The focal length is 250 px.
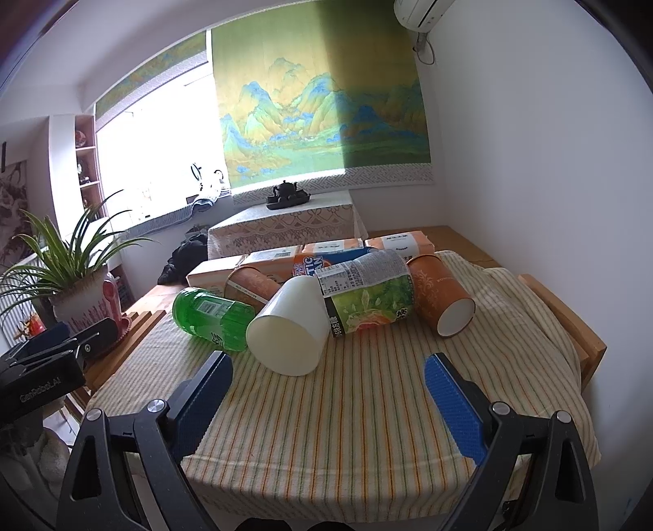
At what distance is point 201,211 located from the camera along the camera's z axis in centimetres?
171.6

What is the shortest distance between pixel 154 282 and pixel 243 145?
5.280 feet

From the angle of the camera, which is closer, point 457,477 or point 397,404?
point 457,477

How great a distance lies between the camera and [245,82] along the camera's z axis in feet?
4.335

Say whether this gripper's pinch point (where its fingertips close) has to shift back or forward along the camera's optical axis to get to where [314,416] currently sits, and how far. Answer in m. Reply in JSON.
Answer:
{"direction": "forward", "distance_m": 0.065}

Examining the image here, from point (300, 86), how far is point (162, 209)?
166.5 centimetres

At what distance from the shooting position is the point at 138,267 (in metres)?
2.038

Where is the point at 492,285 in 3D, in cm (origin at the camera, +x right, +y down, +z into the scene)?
(25.5, 0.4, 32.8)

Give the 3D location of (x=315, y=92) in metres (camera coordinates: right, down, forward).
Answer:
(-0.081, -1.304, 1.365)

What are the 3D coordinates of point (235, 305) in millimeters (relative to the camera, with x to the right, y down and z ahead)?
(-105, 26, 275)

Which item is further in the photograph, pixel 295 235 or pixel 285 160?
pixel 285 160

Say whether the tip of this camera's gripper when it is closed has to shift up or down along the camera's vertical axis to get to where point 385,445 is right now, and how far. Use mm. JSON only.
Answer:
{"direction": "down", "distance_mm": 87}

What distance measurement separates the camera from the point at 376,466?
0.143m

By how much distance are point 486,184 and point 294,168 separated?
49.00 inches

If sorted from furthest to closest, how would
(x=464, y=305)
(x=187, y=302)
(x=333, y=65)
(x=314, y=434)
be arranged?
(x=333, y=65) > (x=187, y=302) > (x=464, y=305) > (x=314, y=434)

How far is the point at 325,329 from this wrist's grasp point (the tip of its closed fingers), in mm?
112

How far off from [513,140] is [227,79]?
1.875 metres

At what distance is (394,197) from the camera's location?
1.678 metres

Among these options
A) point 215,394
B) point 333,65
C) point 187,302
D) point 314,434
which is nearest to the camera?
point 215,394

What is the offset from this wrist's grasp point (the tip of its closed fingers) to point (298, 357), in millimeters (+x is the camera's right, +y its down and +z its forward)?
(-29, 34, 98)

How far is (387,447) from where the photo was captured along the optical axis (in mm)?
157

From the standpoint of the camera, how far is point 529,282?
0.359 metres

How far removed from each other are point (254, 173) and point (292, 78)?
770mm

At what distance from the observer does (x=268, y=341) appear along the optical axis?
226 mm

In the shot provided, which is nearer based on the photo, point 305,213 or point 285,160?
point 305,213

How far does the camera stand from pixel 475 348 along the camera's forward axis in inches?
8.83

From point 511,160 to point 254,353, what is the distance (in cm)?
117.7
